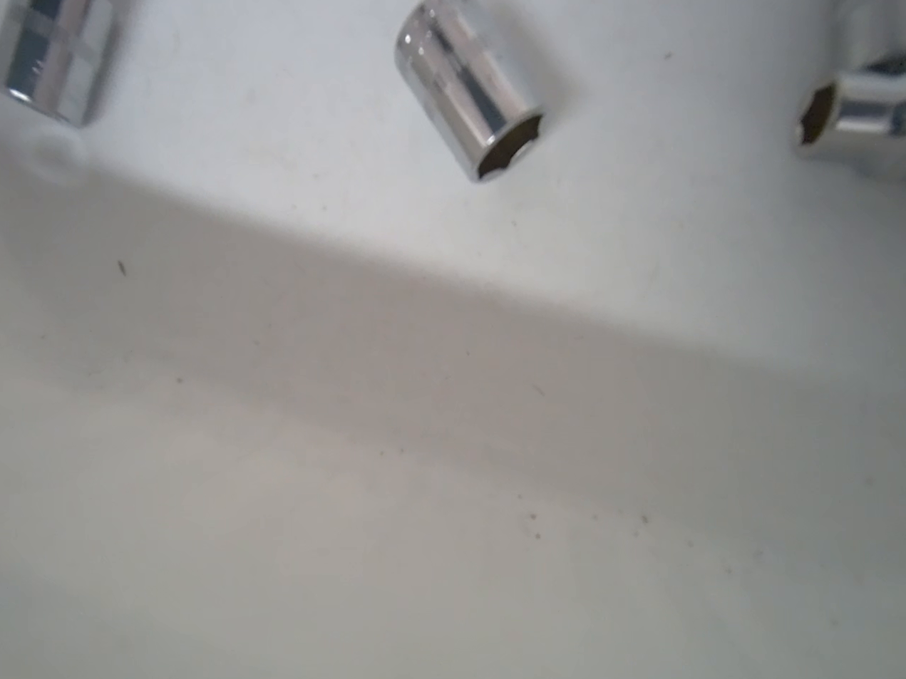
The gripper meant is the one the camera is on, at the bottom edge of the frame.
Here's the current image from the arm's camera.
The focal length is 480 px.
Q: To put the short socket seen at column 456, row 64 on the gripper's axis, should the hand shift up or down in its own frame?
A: up
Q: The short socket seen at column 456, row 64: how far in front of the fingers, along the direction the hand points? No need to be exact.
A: 4cm
